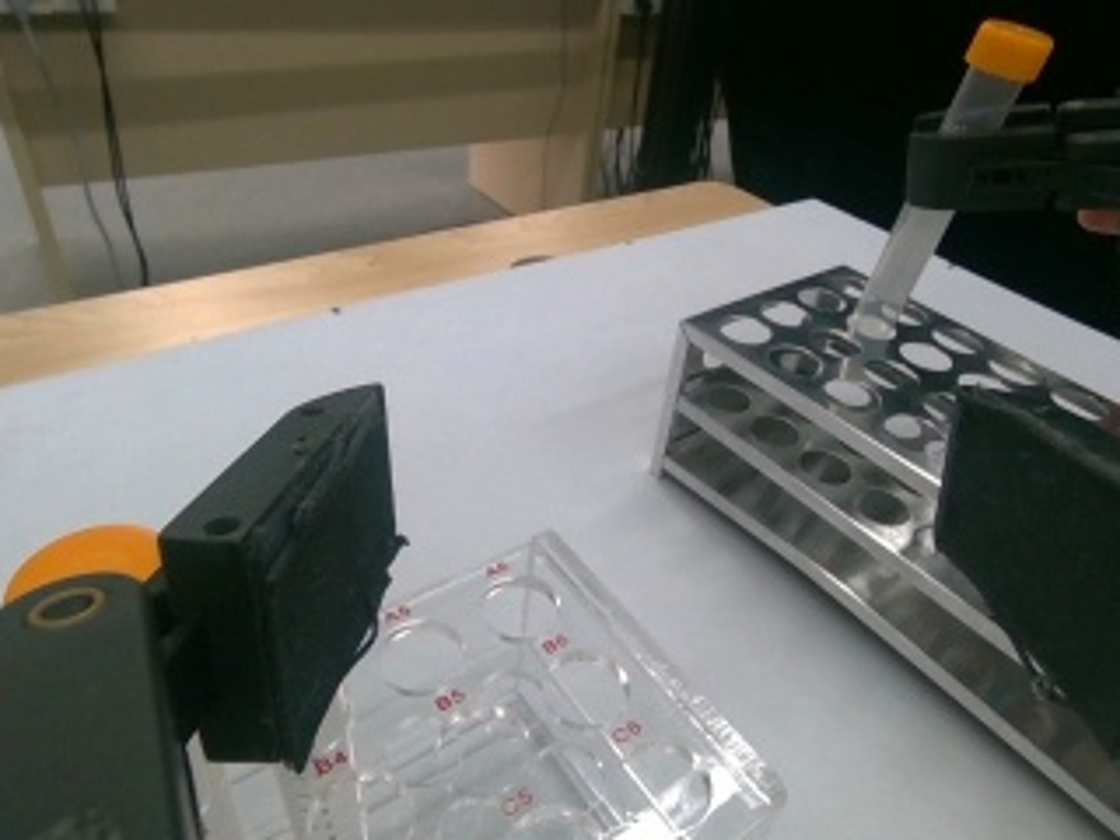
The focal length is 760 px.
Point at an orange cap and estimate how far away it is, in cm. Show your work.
Position in the image: (1006, 54)
Edge pixels: (975, 39), (1044, 62)
Size in the image = √((1044 - 975)² + (62 - 39)²) = 73 px
Physical size ≈ 2.0 cm
Depth = focal length × physical size / size in the image = 760 × 2.0 / 73 = 20.8 cm
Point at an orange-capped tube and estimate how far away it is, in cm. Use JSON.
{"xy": [106, 551], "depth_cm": 9.3}
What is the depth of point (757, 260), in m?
0.499
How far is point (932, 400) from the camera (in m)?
0.248
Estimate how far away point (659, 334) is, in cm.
41.0
